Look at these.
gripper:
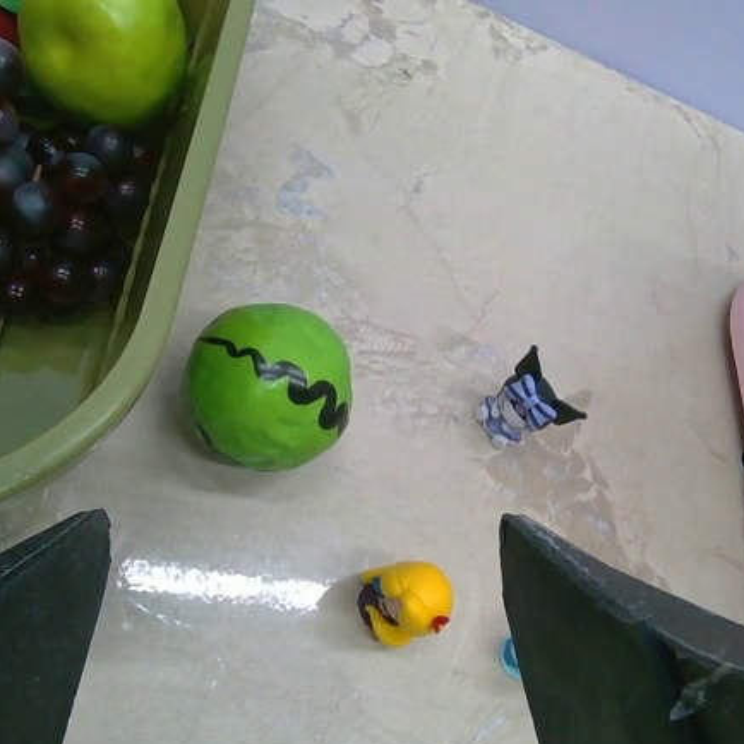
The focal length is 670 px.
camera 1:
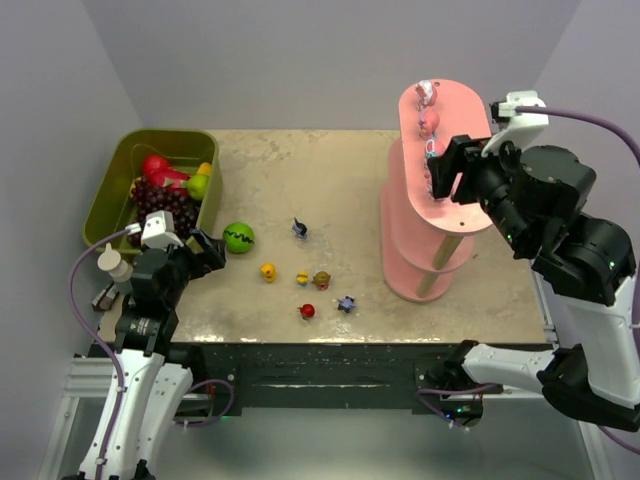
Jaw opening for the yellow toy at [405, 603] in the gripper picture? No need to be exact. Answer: about 4 cm
